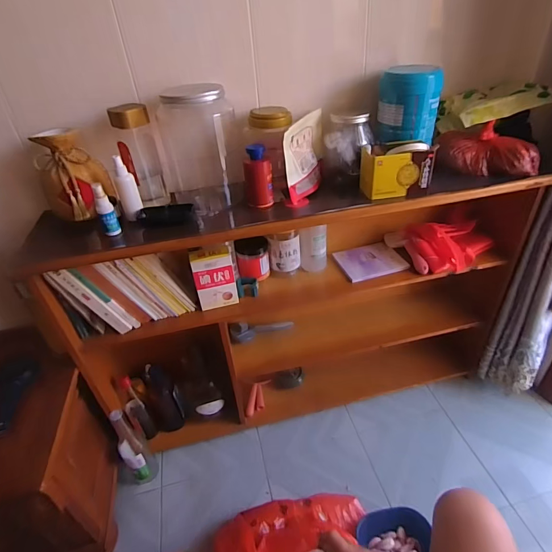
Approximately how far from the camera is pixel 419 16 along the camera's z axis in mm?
821

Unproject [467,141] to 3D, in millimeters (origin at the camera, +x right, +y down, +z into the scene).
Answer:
(438, -306, 829)

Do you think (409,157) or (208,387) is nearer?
(409,157)

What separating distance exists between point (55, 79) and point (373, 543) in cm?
125.4

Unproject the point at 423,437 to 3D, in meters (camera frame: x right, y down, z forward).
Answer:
(0.460, 0.505, 1.128)

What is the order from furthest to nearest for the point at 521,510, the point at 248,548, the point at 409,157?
the point at 521,510
the point at 248,548
the point at 409,157

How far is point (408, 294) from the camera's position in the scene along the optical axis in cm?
117.4

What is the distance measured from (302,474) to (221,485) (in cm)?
23.6

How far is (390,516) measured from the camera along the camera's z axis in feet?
2.987

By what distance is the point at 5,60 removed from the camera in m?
0.696

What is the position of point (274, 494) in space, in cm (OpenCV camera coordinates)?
(-0.3, 61.6, 101.9)

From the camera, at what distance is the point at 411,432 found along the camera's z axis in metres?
1.143

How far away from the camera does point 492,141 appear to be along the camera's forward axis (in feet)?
2.670

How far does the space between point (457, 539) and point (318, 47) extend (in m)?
0.929

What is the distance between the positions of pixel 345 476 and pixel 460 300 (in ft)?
2.074

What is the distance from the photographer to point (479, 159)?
82.2 centimetres

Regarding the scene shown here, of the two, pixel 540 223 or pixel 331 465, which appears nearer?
pixel 540 223

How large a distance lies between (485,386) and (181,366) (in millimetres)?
998

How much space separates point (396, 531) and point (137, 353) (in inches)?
33.45

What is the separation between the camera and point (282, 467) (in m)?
1.084

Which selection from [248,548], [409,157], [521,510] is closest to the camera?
[409,157]

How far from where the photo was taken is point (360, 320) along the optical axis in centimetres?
119.3

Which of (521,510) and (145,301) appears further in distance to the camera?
(521,510)
